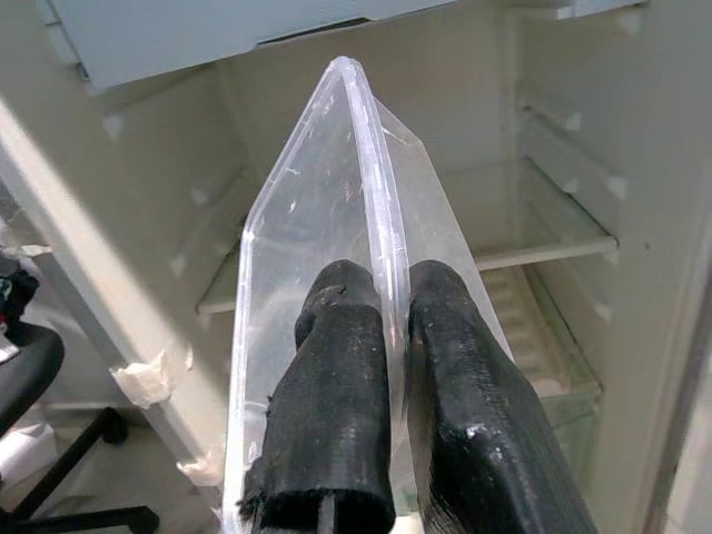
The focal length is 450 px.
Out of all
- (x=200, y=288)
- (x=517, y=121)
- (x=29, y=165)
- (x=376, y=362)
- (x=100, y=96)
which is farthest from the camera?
(x=517, y=121)

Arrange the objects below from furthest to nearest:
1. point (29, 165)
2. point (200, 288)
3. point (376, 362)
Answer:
point (200, 288)
point (29, 165)
point (376, 362)

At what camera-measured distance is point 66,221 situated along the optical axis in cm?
30.0

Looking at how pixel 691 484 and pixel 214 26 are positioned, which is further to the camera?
pixel 691 484

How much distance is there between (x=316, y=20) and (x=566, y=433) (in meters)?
0.467

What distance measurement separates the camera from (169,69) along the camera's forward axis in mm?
310

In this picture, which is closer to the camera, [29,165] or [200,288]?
[29,165]

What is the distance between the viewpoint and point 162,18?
0.287m

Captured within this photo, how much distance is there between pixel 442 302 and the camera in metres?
0.076

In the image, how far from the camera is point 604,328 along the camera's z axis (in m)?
0.416

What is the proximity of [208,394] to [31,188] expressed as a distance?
0.233m

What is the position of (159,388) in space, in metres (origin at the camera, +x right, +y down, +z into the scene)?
(-0.158, 0.102, 0.364)

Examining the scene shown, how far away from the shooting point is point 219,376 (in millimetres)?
448

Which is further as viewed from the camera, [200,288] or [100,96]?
[200,288]

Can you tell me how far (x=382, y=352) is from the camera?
0.215 feet

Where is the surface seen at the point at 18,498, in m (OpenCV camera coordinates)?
(-0.728, 0.512, 0.981)

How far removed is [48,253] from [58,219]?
23mm

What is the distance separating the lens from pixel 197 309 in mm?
424

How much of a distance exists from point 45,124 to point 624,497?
590 millimetres

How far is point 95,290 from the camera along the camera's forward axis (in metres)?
0.318

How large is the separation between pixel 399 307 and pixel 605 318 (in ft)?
1.298

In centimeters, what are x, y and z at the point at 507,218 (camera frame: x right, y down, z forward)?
(21.1, -6.0, 63.0)

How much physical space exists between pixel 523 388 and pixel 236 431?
0.125 m
